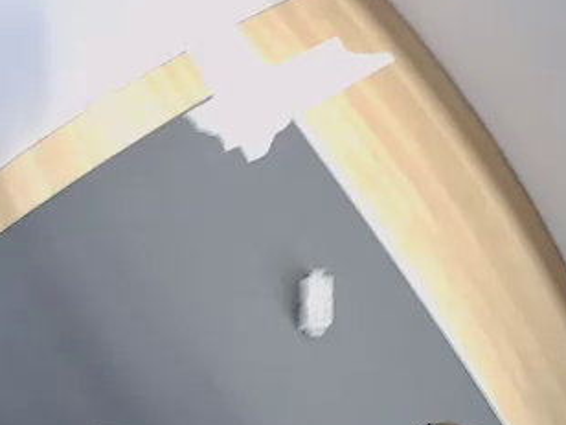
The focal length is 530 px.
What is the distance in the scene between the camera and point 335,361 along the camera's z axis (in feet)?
0.829

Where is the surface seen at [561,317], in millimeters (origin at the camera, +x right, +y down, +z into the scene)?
(181, 73, 278)

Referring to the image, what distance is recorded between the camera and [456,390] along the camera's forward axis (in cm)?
25.7

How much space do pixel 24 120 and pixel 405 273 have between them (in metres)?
0.213

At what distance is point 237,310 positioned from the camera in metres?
0.252

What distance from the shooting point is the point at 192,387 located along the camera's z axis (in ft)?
0.784

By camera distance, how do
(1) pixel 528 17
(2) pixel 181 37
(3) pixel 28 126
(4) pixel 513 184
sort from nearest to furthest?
(1) pixel 528 17, (3) pixel 28 126, (2) pixel 181 37, (4) pixel 513 184

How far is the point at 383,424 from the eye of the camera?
247 millimetres

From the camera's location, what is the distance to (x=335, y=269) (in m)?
0.265

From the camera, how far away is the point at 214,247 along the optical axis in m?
0.258

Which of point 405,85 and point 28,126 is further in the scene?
point 405,85

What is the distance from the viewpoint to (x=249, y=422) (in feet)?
0.782

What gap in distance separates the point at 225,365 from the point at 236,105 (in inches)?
5.39

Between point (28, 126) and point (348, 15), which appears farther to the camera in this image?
point (348, 15)

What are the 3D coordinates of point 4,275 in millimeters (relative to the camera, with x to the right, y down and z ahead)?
(-147, 37, 236)

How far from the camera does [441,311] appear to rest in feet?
0.877

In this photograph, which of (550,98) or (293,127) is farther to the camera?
(293,127)

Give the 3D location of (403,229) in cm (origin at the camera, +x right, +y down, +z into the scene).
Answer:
(6.4, 1.0, 27.5)

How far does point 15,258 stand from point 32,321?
3.5 cm

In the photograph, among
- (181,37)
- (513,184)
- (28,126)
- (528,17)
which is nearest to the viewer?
(528,17)

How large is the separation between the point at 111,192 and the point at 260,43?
12.0 cm

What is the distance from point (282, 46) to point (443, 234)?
0.463 ft

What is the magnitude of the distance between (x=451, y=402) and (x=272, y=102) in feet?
0.649
